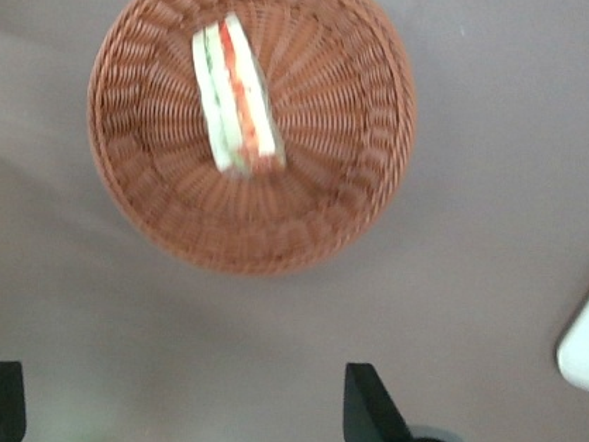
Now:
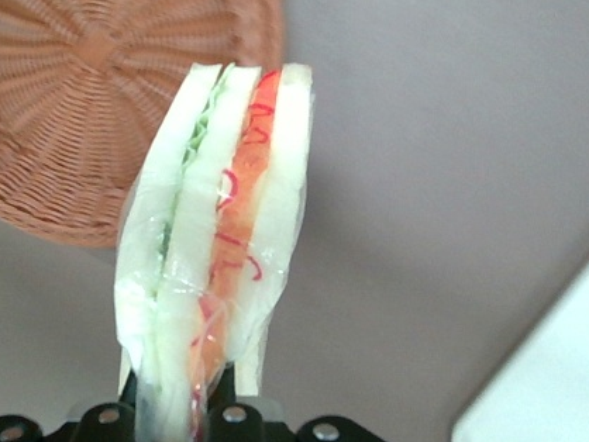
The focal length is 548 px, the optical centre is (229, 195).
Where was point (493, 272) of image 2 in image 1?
[574, 230]
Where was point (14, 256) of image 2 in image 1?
[188, 289]
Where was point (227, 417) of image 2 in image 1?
on the gripper
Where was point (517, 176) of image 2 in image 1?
[585, 158]
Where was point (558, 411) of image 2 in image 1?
out of view
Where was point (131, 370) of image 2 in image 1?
on the gripper
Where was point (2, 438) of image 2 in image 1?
on the gripper
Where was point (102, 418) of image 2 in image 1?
on the gripper
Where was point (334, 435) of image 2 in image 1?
on the gripper
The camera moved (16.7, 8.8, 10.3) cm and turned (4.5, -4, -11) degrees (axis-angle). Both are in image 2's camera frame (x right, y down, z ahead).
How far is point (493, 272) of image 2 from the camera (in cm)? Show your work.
In image 1: (574, 230)
Lens distortion: small
Without the rotation = (574, 230) rotated by (-4.5, 4, 11) degrees = (617, 349)
Disparity in x = 617 − 493 = 124 px
Pixels from centre = 617 − 229 = 388 px
Depth = (focal length × move right − pixels from centre × move ahead) ÷ disparity = (548 × 16.7 − 388 × 10.3) ÷ 124 = (9151.6 − 3996.4) ÷ 124 = 5155.2 ÷ 124 = 41.6 cm
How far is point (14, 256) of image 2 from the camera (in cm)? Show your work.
In image 1: (188, 289)
Lens distortion: small
Without the rotation = (188, 289) rotated by (-4.5, 4, 11) degrees = (204, 327)
Disparity in x = 204 − 14 = 190 px
Pixels from centre = 204 − 229 = -25 px
Depth = (focal length × move right − pixels from centre × move ahead) ÷ disparity = (548 × 16.7 − (-25) × 10.3) ÷ 190 = (9151.6 − (-257.5)) ÷ 190 = 9409.1 ÷ 190 = 49.5 cm
